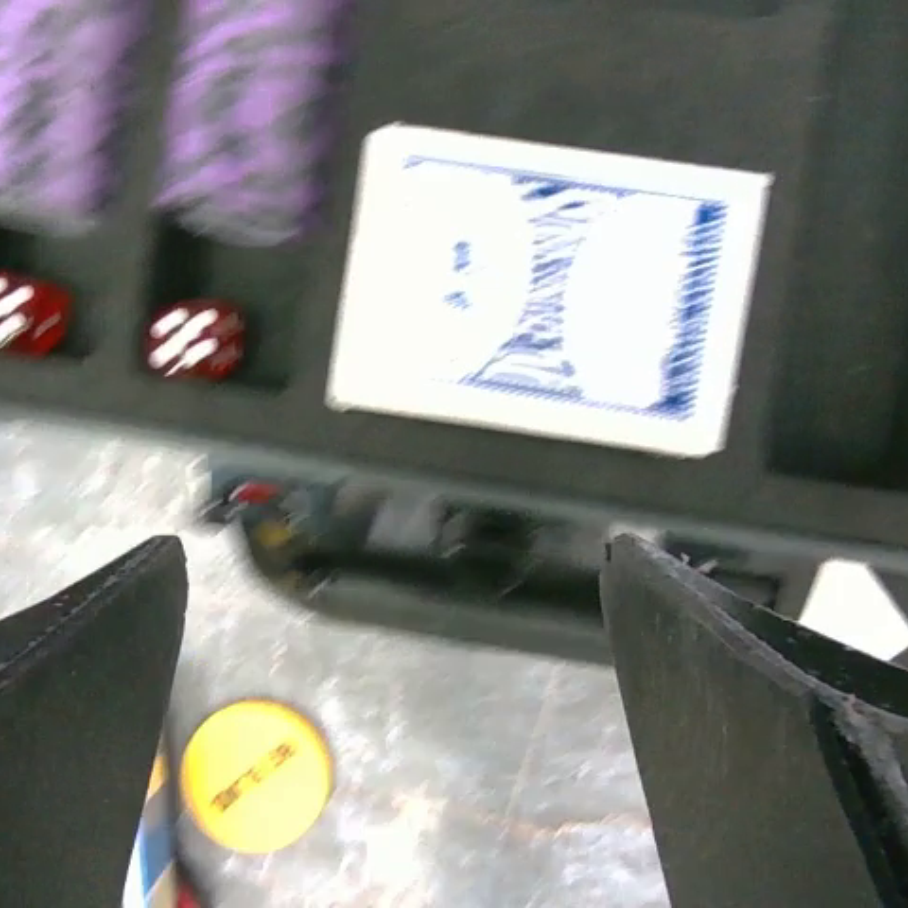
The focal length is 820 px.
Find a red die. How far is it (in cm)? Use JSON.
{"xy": [17, 307], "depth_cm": 21.3}
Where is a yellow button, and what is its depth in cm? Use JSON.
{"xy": [256, 757], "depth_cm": 26.3}
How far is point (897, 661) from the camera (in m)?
0.249
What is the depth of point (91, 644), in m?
0.104
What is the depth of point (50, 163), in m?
0.191
